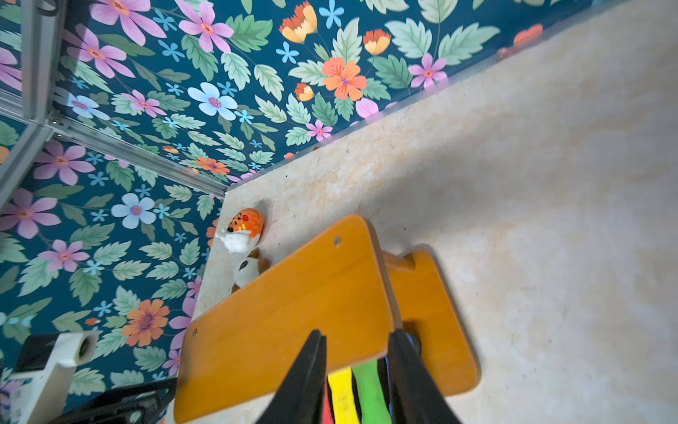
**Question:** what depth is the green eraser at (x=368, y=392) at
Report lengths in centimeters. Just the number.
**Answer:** 25

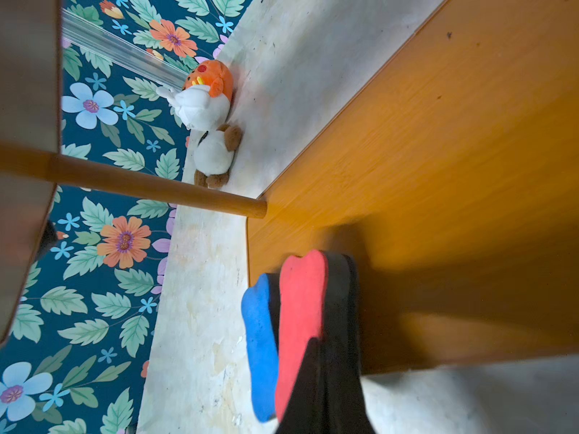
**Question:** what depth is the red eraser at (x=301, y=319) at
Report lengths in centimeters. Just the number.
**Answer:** 10

